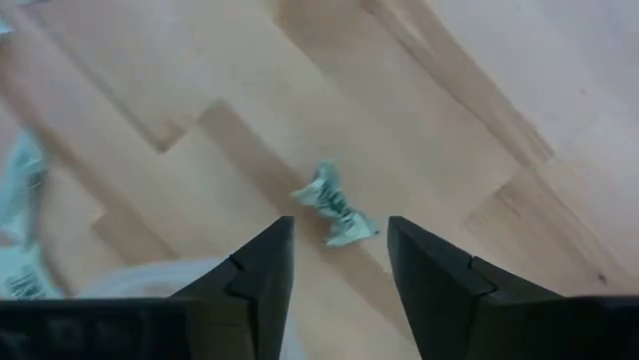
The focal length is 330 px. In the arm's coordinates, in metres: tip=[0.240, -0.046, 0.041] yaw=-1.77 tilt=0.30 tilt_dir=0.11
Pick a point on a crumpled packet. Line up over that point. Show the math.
Crumpled packet: at (334, 208)
Spot straight below the gripper: (349, 210)
Error right in the picture ≈ -0.006 m
Error up in the picture ≈ 0.001 m
Picture right, in the arm's axes = (cos(yaw), sin(yaw)) = (cos(-1.77), sin(-1.77)) = (-0.198, -0.980)
Picture up, in the arm's axes = (-sin(yaw), cos(yaw)) = (0.980, -0.198)
Move = error right × picture right + error up × picture up = -0.006 × (-0.198, -0.980) + 0.001 × (0.980, -0.198) = (0.002, 0.006) m
New position = tip + move = (0.240, -0.046) + (0.002, 0.006) = (0.242, -0.040) m
Length of the move = √(0.002² + 0.006²) = 0.006 m
Lined up already (within 0.02 m)? 0.006 < 0.02, so yes
